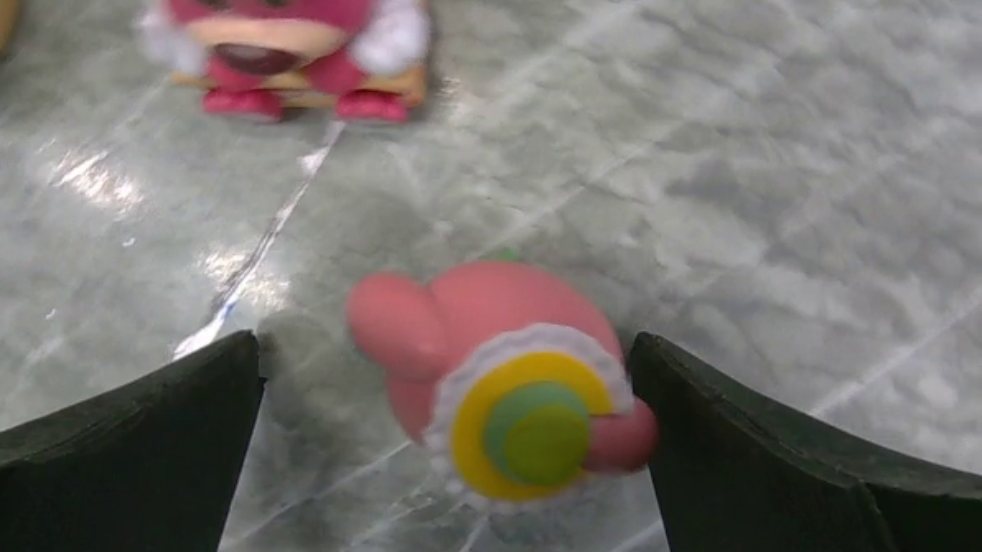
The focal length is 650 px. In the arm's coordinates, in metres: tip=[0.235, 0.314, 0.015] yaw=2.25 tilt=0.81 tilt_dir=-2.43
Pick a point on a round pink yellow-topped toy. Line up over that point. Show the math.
Round pink yellow-topped toy: pixel (500, 363)
Where the gripper would land: (444, 350)
Gap right in the picture ≈ 0.013 m
Gap up in the picture ≈ 0.008 m (measured in the arm's xy plane; from this camera angle, the point appears below the landing spot)
Picture right, in the arm's axes = (cos(yaw), sin(yaw)) = (cos(2.25), sin(2.25)) = (-0.628, 0.778)
Picture up, in the arm's axes = (-sin(yaw), cos(yaw)) = (-0.778, -0.628)
Move = gap right × picture right + gap up × picture up = 0.013 × (-0.628, 0.778) + 0.008 × (-0.778, -0.628) = (-0.014, 0.005) m
Goal = tip + move = (0.235, 0.314) + (-0.014, 0.005) = (0.221, 0.319) m
Length of the move = √((-0.014)² + 0.005²) = 0.015 m
Already lined up (within 0.02 m)? 0.015 < 0.02, so yes
